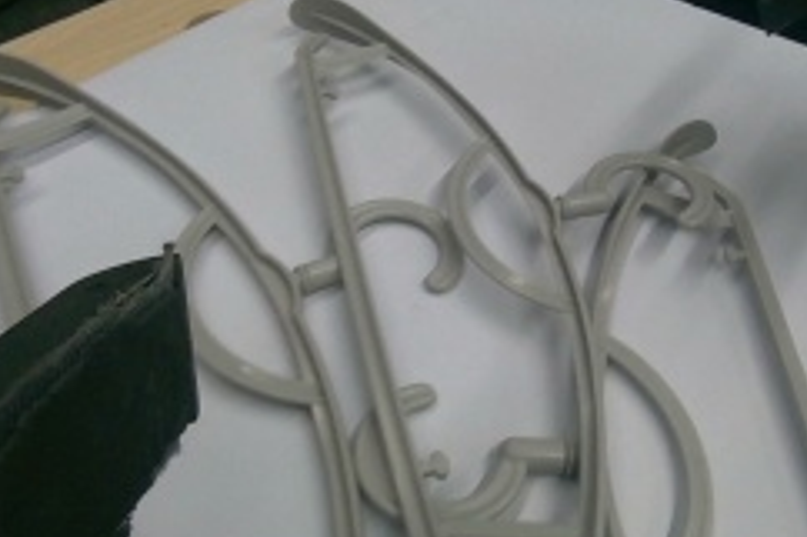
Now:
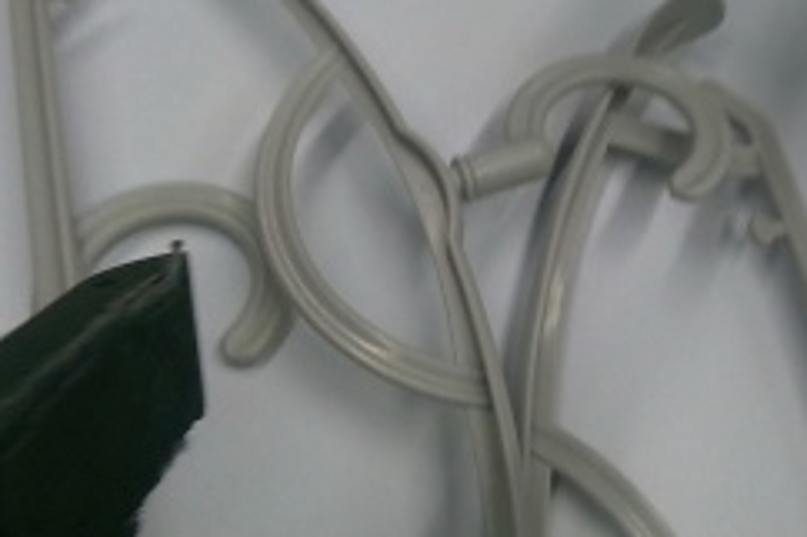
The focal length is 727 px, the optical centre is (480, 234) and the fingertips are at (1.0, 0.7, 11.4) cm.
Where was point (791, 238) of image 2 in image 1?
[749, 262]
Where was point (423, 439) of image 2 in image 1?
[540, 333]
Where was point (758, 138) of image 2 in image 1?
[732, 207]
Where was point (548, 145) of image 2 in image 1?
[609, 195]
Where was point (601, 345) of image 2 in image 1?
[636, 305]
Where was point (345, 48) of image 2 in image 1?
[494, 136]
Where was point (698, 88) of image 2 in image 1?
[698, 175]
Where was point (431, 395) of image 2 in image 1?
[549, 306]
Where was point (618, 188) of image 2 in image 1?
[647, 230]
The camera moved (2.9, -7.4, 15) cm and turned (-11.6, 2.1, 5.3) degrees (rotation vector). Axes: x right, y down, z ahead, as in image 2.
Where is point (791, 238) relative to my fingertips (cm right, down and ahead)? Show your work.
Same point in image 1: (749, 262)
Lens distortion: small
Corrected for the turn = (749, 262) rotated by (11.6, -2.1, -5.3) degrees = (718, 90)
Parallax in y = 90 - 238 = -148 px
Pixels from centre = 90 - 234 = -144 px
Depth = (focal length × move down - pixels from centre × move ahead) / parallax = (727 × (-7.4) - (-144) × 15) / (-148) = (-5379.8 - (-2160)) / (-148) = -3219.8 / (-148) = 21.8 cm
Right of the camera = (x - centre x) × depth / focal length = (791 - 480) × 21.8 / 727 = 9.3 cm
Down from the camera = (y - centre y) × depth / focal length = (238 - 234) × 21.8 / 727 = 0.1 cm
From the fingertips = (right, down, depth) - fingertips = (9.3, 0.1, 21.8) - (1.0, 0.7, 11.4) = (8.3, -0.6, 10.4) cm
Between the fingers? no
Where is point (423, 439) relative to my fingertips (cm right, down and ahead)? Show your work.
Same point in image 1: (540, 333)
Lens distortion: small
Corrected for the turn = (540, 333) rotated by (11.6, -2.1, -5.3) degrees = (515, 181)
Parallax in y = 181 - 439 = -258 px
Pixels from centre = 181 - 234 = -53 px
Depth = (focal length × move down - pixels from centre × move ahead) / parallax = (727 × (-7.4) - (-53) × 15) / (-258) = (-5379.8 - (-795)) / (-258) = -4584.8 / (-258) = 17.8 cm
Right of the camera = (x - centre x) × depth / focal length = (423 - 480) × 17.8 / 727 = -1.4 cm
Down from the camera = (y - centre y) × depth / focal length = (439 - 234) × 17.8 / 727 = 5.0 cm
From the fingertips = (right, down, depth) - fingertips = (-1.4, 5.0, 17.8) - (1.0, 0.7, 11.4) = (-2.4, 4.3, 6.4) cm
Between the fingers? no
